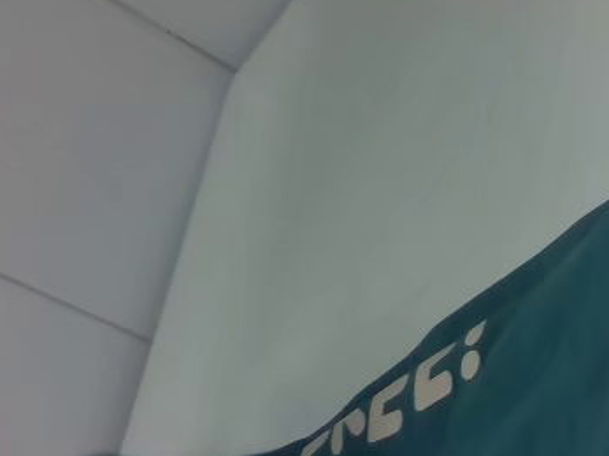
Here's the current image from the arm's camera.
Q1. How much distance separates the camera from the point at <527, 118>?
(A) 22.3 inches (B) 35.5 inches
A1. A

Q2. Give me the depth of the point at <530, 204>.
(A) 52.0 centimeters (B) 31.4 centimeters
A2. A

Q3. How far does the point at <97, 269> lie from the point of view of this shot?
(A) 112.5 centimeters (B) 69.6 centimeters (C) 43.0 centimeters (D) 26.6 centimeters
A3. A

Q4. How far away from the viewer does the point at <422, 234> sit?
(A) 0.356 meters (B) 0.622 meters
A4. B

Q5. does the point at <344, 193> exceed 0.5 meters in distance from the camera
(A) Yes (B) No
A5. A

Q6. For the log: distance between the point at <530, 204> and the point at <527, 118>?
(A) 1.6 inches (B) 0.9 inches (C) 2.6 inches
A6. C

